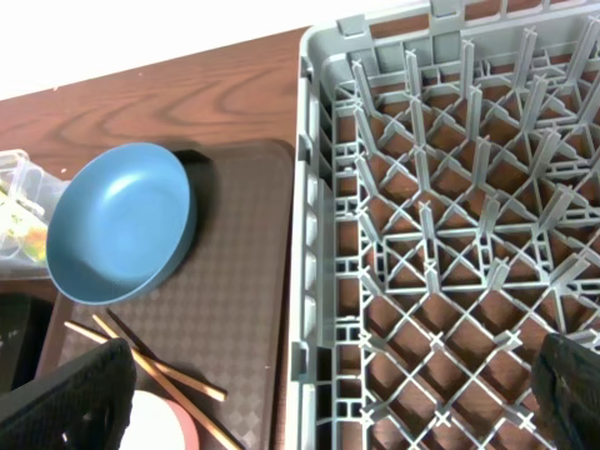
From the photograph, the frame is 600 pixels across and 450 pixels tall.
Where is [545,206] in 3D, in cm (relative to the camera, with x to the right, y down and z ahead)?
(23.2, -1.7, 36.5)

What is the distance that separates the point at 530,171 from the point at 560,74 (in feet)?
0.394

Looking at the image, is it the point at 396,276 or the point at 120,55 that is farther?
the point at 120,55

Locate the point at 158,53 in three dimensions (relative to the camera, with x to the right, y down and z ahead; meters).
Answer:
(-0.214, -0.261, 0.628)

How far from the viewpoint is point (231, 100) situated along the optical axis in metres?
0.564

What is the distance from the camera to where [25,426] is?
6.6 centimetres

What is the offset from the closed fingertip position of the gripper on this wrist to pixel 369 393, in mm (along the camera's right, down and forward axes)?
(57, 118, 270)

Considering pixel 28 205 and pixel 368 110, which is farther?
pixel 28 205

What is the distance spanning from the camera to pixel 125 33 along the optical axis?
1.953 feet

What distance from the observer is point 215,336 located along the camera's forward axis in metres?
0.450

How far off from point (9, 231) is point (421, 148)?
467mm

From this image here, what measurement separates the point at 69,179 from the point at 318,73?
0.413m

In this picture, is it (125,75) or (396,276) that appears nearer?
(396,276)

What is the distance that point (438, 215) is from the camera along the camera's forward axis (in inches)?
15.80

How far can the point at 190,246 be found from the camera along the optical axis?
1.642ft

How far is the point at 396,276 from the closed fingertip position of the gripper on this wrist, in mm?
314

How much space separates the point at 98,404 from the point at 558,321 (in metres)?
0.364

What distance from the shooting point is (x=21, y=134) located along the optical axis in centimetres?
69.3

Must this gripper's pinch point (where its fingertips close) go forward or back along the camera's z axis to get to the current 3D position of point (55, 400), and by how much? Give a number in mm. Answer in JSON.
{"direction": "back", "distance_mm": 23}

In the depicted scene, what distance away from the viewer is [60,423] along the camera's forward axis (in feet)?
0.244

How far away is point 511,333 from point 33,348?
0.555 m

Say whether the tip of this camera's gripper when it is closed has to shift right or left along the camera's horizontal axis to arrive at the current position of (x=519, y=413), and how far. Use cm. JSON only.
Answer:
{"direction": "right", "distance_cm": 17.2}

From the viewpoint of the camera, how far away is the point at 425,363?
360 millimetres

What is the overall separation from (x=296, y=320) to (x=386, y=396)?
0.406ft

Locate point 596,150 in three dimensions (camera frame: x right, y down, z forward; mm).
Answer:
(267, -67, 344)

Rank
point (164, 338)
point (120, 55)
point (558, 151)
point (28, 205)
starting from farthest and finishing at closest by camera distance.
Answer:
1. point (120, 55)
2. point (28, 205)
3. point (164, 338)
4. point (558, 151)

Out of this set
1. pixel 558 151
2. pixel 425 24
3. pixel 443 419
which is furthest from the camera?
pixel 425 24
